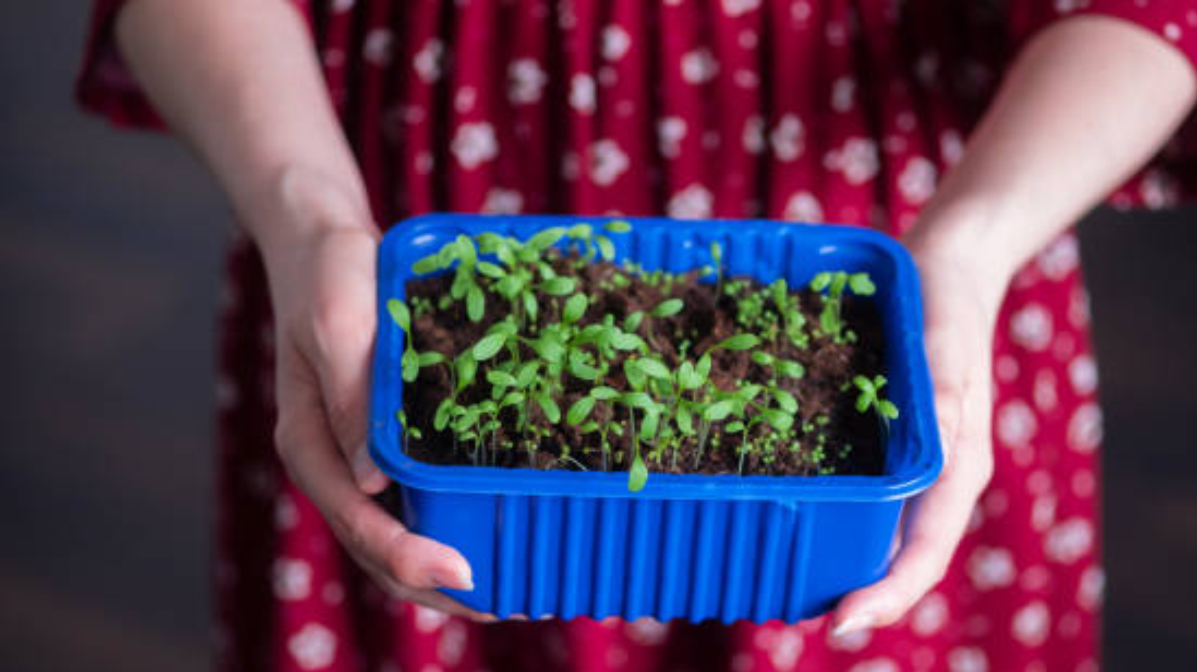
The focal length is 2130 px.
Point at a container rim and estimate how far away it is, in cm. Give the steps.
Position in the image: (659, 481)
Edges: (376, 367), (934, 411)
Apparent span = √((934 − 376)² + (411 − 367)²) = 560 px
True span ≈ 17.6 cm
Distance = focal length × true span / apparent span = 2130 × 17.6 / 560 = 66.9 cm
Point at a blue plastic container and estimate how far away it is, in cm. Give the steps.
Position in the image: (672, 511)
Edges: (402, 485), (938, 437)
Apparent span = √((938 − 402)² + (485 − 437)²) = 538 px
True span ≈ 17.7 cm
Distance = focal length × true span / apparent span = 2130 × 17.7 / 538 = 70.1 cm
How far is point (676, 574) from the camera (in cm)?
70.5
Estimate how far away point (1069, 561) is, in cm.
91.6
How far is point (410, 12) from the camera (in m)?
0.830
